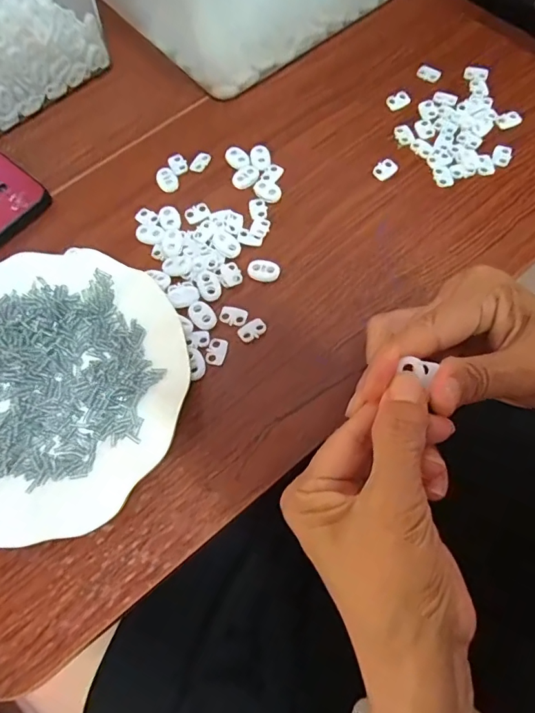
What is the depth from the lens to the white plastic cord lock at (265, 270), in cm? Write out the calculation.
Opposite edges: (247, 271), (280, 271)
Real size parallel to the image plane ≈ 2.4 cm
Size in the image = 280 - 247 = 33 px
Focal length ≈ 470 px
Depth = focal length · real size / size in the image = 470 · 2.4 / 33 = 34.2 cm
